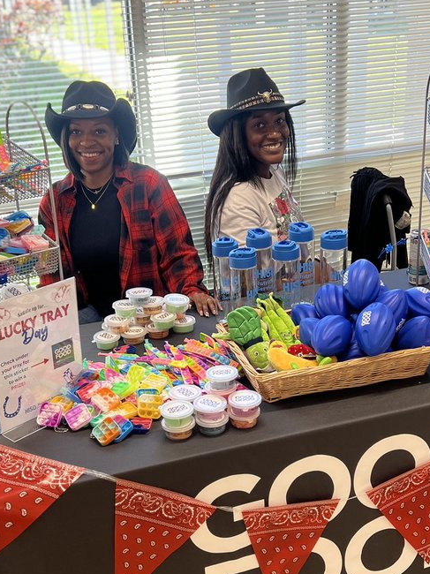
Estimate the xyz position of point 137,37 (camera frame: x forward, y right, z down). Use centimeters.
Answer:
(316, -33, -105)

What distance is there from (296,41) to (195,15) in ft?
1.61

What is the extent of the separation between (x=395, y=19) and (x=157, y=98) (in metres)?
1.22

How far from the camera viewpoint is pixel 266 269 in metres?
2.08

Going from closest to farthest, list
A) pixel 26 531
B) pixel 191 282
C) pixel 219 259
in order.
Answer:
pixel 26 531 < pixel 219 259 < pixel 191 282

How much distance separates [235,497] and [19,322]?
1.92 feet

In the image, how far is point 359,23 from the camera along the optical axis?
11.4 feet

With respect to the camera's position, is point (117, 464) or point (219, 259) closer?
point (117, 464)

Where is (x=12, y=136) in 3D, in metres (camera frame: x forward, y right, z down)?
(3.14, -0.85, -0.63)

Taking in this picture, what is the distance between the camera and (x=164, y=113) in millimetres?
3289

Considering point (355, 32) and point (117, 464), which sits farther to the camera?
point (355, 32)

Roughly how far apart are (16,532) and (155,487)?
0.93 ft

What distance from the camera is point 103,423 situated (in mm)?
1566

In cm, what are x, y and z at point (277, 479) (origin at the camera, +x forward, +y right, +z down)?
(157, 14, 42)

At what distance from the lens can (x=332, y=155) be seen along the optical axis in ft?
11.8

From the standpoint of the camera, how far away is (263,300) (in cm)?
194

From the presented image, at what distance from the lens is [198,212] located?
3455mm

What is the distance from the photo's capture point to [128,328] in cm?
200

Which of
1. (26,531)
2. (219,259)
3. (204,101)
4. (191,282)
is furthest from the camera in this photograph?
(204,101)

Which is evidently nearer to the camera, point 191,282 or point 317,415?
point 317,415

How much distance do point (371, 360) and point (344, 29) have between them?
7.51 ft

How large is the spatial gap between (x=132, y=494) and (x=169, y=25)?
2301mm

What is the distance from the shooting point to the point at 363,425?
5.22 feet
